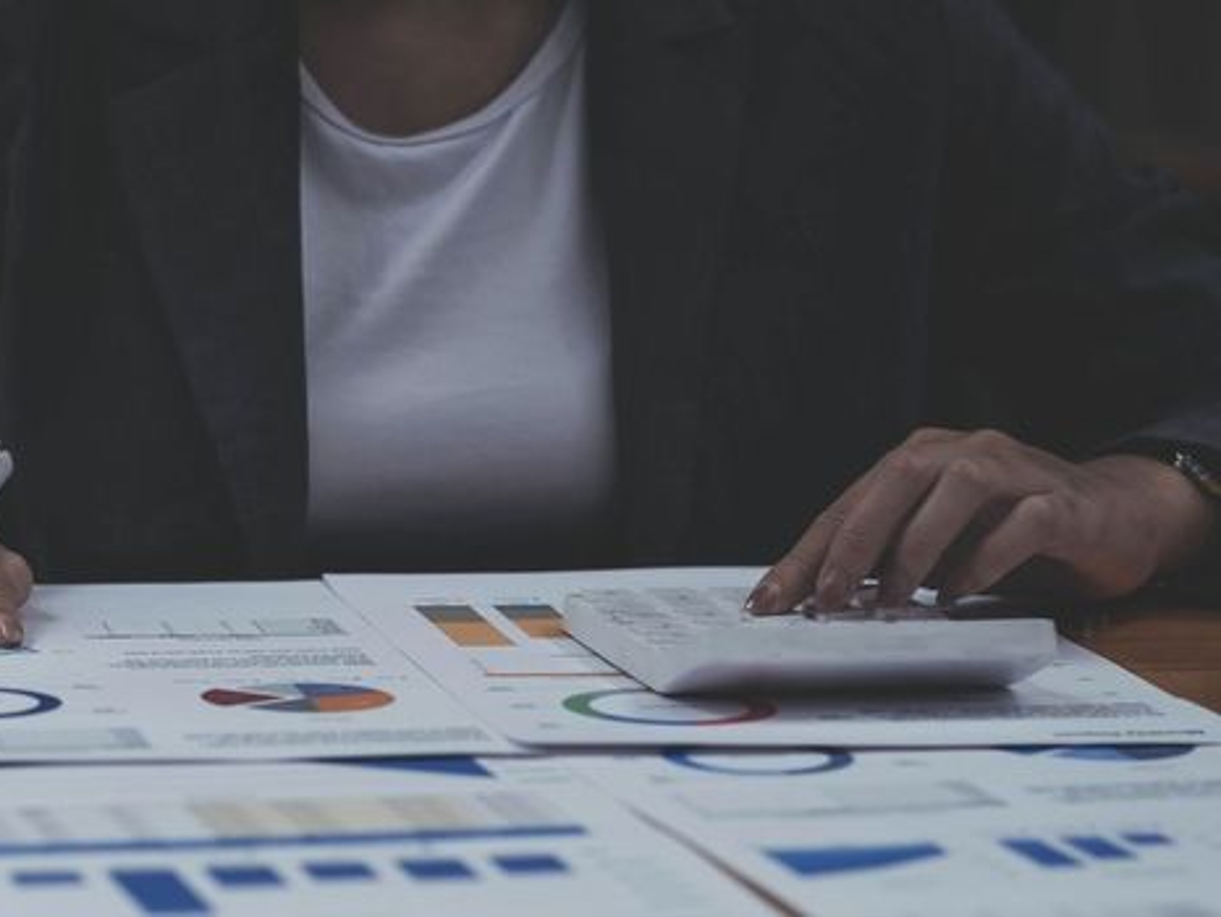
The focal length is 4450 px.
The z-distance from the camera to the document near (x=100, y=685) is 5.2 feet.
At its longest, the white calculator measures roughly 0.6 feet.
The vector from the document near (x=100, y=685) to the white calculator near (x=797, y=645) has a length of 0.8 feet.
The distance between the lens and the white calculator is 5.2 feet.
